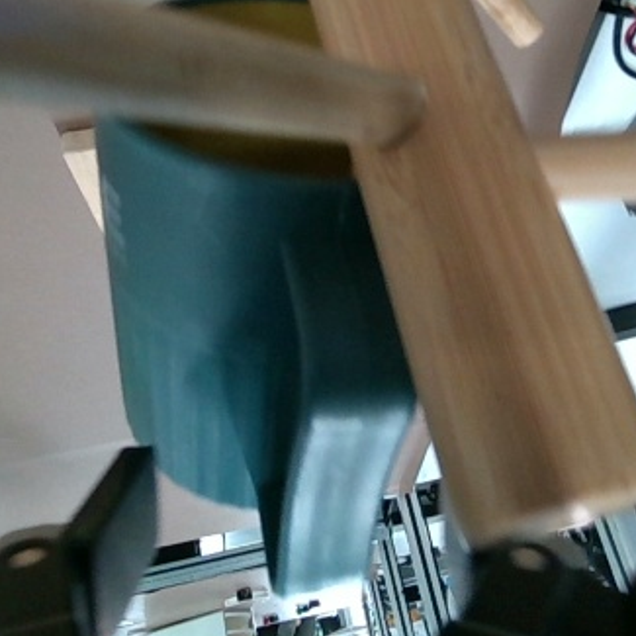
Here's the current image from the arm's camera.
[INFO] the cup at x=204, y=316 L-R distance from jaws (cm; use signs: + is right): -1.4
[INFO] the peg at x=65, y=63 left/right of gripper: left
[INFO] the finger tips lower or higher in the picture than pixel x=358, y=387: lower
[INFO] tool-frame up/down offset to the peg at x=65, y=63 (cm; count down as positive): -8.4
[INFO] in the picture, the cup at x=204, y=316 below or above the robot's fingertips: above
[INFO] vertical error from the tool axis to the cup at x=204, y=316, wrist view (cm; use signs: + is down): -4.9
